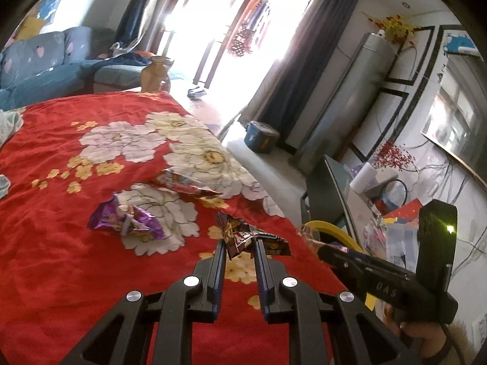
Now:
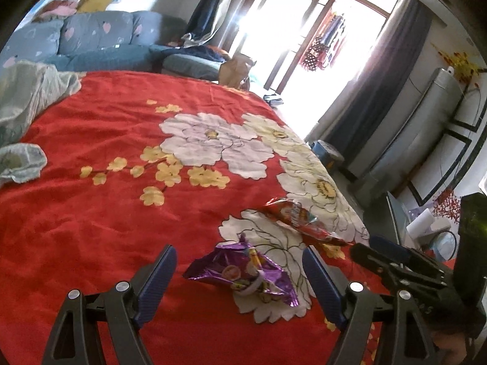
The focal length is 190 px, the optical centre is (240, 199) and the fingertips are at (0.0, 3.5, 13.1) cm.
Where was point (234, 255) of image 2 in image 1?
[110, 206]
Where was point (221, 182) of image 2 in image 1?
[118, 169]
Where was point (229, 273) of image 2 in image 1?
[112, 220]
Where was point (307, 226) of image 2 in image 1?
[179, 185]
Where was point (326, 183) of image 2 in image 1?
[214, 153]
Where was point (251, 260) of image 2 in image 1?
[127, 211]
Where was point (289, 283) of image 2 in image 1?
[159, 225]
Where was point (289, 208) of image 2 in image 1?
[164, 175]
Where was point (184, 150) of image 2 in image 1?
[95, 154]
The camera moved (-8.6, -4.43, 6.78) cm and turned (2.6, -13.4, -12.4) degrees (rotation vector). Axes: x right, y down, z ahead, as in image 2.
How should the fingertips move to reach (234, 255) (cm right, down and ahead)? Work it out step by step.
In image 1: (110, 206)
Lens distortion: too large to triangulate
Estimated depth ≈ 11.5 cm
Right of the camera = (x - centre x) * depth / focal length = (234 - 240) * 11.5 / 190 = -0.4 cm
Down from the camera = (y - centre y) * depth / focal length = (255 - 199) * 11.5 / 190 = 3.4 cm
From the fingertips = (right, down, depth) - fingertips = (-0.4, 3.4, 11.5) - (0.0, 3.5, 13.1) = (-0.4, -0.1, -1.6) cm
Between the fingers? yes
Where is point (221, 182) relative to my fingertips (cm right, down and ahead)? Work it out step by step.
In image 1: (118, 169)
Lens distortion: too large to triangulate
Estimated depth ≈ 19.6 cm
Right of the camera = (x - centre x) * depth / focal length = (221 - 240) * 19.6 / 190 = -2.0 cm
Down from the camera = (y - centre y) * depth / focal length = (182 - 199) * 19.6 / 190 = -1.8 cm
From the fingertips = (right, down, depth) - fingertips = (-2.0, -1.8, 19.6) - (0.0, 3.5, 13.1) = (-2.0, -5.3, 6.5) cm
Between the fingers? no
